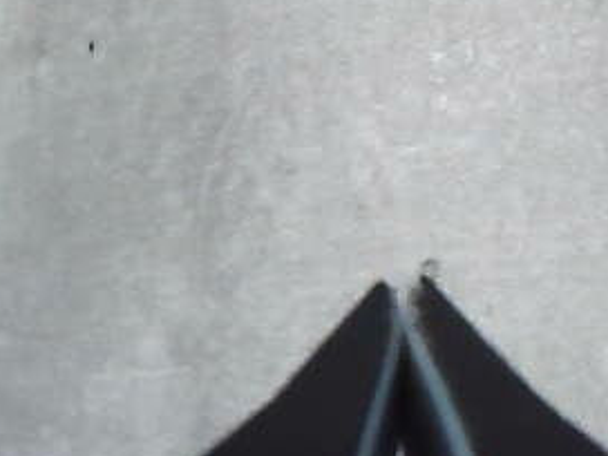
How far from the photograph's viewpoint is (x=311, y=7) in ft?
1.09

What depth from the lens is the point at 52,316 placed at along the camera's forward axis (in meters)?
0.36

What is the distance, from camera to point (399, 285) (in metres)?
0.30

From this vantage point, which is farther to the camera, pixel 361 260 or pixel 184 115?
pixel 184 115

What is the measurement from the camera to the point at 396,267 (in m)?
0.30

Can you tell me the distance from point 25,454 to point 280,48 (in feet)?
0.52

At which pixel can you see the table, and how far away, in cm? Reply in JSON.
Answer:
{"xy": [573, 23], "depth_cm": 28.8}

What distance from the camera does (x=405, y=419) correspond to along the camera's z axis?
116 millimetres

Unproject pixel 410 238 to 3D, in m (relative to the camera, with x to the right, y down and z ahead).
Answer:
(0.032, 0.003, 0.303)

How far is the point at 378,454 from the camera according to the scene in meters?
0.10

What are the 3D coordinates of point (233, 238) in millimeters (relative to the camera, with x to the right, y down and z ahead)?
(-23, 3, 333)

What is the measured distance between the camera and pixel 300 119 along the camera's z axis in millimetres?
328

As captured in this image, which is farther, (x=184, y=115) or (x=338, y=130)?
(x=184, y=115)

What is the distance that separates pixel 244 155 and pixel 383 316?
223 millimetres

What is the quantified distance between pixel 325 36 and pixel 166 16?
6.6 centimetres

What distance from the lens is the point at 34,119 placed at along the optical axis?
0.38 metres

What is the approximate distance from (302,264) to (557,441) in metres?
0.23

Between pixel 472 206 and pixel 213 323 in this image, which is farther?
pixel 213 323
